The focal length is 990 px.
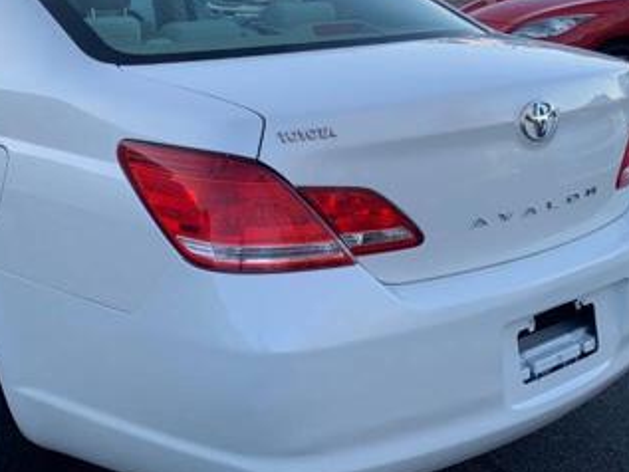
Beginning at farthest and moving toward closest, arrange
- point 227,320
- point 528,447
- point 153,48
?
point 528,447 → point 153,48 → point 227,320

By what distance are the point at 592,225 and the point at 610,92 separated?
37 centimetres

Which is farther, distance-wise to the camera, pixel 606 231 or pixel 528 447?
pixel 528 447

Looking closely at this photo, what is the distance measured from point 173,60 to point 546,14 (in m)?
6.31

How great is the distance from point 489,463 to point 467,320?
1035 mm

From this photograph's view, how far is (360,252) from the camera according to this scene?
208 cm

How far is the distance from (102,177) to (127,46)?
45 centimetres

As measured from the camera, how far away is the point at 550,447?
10.3 feet

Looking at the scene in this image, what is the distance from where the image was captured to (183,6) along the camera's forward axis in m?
2.94

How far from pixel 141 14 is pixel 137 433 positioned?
119 centimetres

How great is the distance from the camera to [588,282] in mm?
2456

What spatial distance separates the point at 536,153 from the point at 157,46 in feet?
3.16

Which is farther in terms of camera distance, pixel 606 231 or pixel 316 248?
pixel 606 231

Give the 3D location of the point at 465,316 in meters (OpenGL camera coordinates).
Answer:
(0.32, -0.17, -2.17)

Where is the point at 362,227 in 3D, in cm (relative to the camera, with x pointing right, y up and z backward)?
(10, 2, -209)

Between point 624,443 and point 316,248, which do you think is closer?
point 316,248

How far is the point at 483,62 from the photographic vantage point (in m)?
2.51

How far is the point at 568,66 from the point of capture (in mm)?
2617

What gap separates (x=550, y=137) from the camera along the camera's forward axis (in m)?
2.40

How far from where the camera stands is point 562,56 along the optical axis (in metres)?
2.73

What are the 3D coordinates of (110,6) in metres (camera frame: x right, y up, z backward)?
(-0.55, 0.62, -2.62)

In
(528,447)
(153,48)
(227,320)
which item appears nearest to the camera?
(227,320)

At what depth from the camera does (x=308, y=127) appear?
2.04 meters
